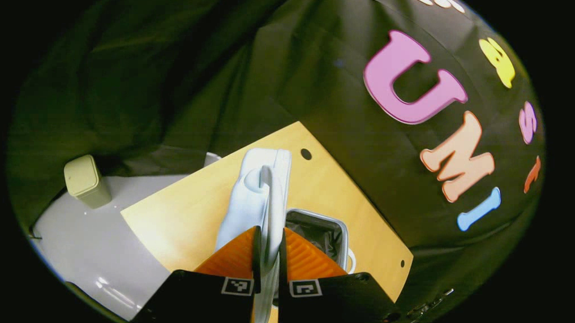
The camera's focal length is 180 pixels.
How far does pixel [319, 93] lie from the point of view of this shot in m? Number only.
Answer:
0.630
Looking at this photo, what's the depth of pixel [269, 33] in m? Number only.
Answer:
0.554
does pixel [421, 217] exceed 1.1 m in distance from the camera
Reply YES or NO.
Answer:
NO
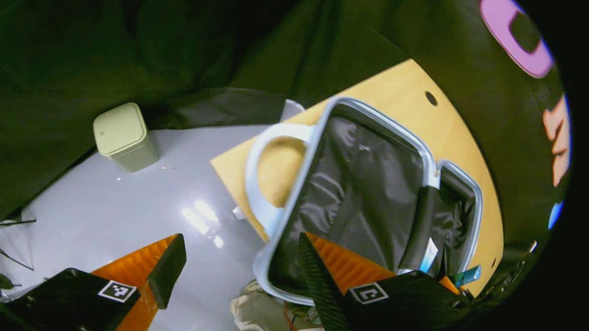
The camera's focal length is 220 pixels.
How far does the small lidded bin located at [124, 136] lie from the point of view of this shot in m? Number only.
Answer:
0.561
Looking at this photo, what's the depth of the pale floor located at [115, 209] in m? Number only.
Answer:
0.711
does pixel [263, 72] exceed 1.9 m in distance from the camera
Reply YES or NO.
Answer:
NO
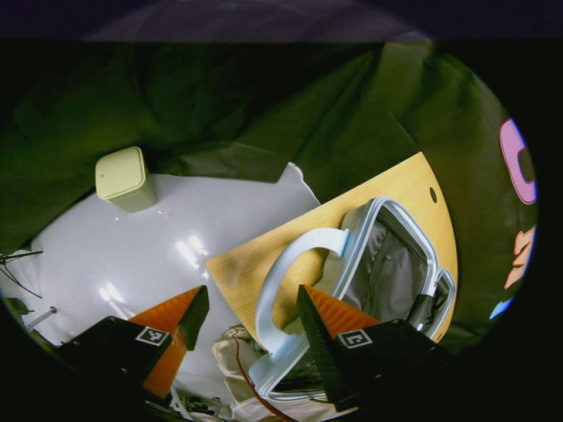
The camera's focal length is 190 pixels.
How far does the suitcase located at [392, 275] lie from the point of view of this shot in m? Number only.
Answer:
0.209
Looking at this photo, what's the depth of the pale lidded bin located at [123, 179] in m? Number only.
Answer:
0.445
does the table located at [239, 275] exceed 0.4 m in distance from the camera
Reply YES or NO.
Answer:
NO
